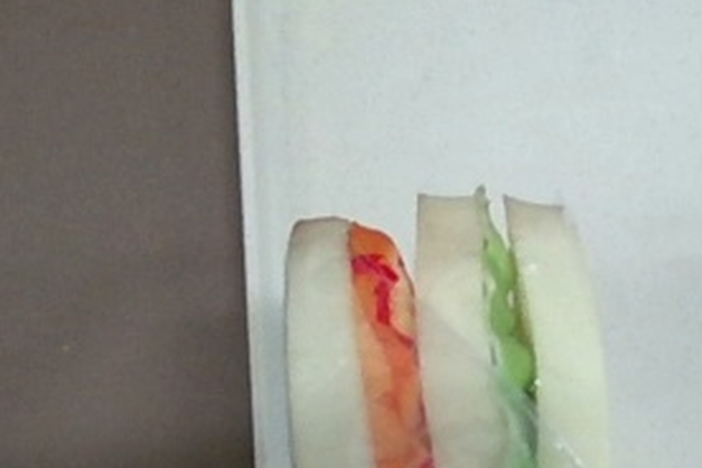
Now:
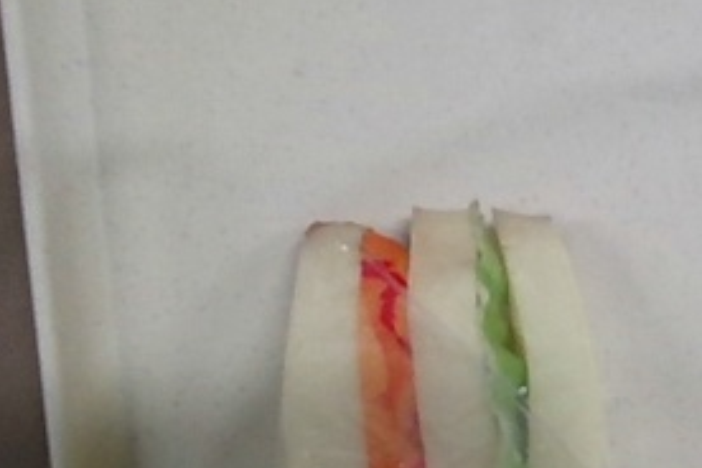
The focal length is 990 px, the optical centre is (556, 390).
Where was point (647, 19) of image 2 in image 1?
[670, 49]
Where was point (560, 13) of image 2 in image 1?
[610, 43]
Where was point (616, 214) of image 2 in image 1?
[645, 186]
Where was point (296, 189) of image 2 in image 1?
[421, 159]
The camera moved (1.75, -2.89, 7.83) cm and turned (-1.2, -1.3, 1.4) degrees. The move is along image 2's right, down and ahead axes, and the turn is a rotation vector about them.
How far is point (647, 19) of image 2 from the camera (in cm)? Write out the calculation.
Match in image 1: (670, 49)
Lens distortion: small
With the camera's turn undone = (670, 49) rotated by (1.2, 1.3, -1.4) degrees = (685, 22)
Shift in x = 685 − 647 = 38 px
Pixels from centre = 685 − 556 = 129 px
Depth = (focal length × move right − pixels from centre × move ahead) / shift = (990 × 1.75 − 129 × 7.83) / 38 = (1732.5 − 1010.07) / 38 = 722.43 / 38 = 19.0 cm
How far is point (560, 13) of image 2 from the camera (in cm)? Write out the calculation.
Match in image 1: (610, 43)
Lens distortion: small
With the camera's turn undone = (610, 43) rotated by (1.2, 1.3, -1.4) degrees = (624, 18)
Shift in x = 624 − 560 = 64 px
Pixels from centre = 624 − 556 = 68 px
Depth = (focal length × move right − pixels from centre × move ahead) / shift = (990 × 1.75 − 68 × 7.83) / 64 = (1732.5 − 532.44) / 64 = 1200.06 / 64 = 18.8 cm
